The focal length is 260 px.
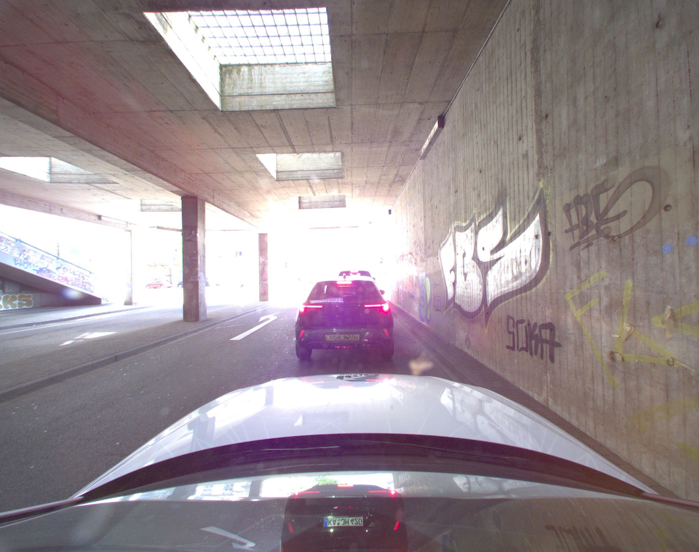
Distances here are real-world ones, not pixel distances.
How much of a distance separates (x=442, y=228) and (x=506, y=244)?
8.48 feet

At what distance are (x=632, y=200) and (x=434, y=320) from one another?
4.97 metres

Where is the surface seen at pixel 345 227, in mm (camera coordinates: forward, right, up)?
(17792, -575, 3122)

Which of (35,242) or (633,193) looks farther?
(35,242)

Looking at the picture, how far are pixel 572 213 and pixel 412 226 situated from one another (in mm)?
6580

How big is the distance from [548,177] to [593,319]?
1.46 metres

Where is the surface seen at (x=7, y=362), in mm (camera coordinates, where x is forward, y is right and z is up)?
(4737, -6287, -1568)

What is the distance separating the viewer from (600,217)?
7.16 feet

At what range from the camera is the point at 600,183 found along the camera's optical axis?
84.6 inches

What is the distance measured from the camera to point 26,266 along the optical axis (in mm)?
12039

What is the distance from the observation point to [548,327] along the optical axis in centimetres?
276

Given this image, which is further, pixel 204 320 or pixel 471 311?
pixel 204 320

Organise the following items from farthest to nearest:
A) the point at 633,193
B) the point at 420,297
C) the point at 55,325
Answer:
the point at 55,325, the point at 420,297, the point at 633,193

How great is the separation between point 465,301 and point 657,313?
10.0 feet

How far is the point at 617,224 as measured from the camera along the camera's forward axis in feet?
6.68

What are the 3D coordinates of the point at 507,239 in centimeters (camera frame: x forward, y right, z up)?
(345, 202, 46)

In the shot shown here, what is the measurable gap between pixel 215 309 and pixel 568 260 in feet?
43.6

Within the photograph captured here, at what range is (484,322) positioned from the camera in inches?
162

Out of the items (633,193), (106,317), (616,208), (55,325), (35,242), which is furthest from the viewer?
(35,242)

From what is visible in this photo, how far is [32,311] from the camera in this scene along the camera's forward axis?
1248 cm

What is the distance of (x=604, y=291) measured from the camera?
2.14 metres

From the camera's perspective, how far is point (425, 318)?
7398mm

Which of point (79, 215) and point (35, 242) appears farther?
point (35, 242)
